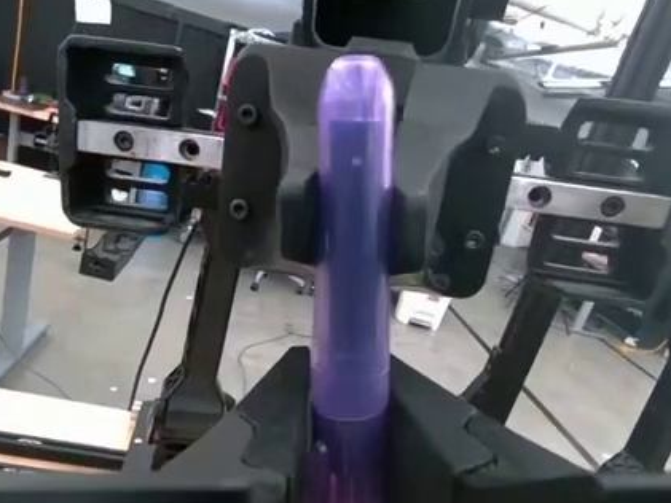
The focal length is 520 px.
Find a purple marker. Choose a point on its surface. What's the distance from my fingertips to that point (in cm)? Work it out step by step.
Where the fingertips would meet: at (340, 375), depth ~ 11.0 cm
Purple marker: at (349, 360), depth ~ 8.1 cm
Forward = object depth - fingertip depth = 8.1 - 11.0 = -2.9 cm
Right of the fingertips ~ -0.1 cm
Down from the fingertips ~ -0.7 cm
Total distance = sqrt(forward**2 + right**2 + down**2) = sqrt((-2.9)**2 + (-0.1)**2 + (-0.7)**2) = 3.0 cm
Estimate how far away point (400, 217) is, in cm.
7.7
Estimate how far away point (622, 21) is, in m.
4.363
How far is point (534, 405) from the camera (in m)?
3.309
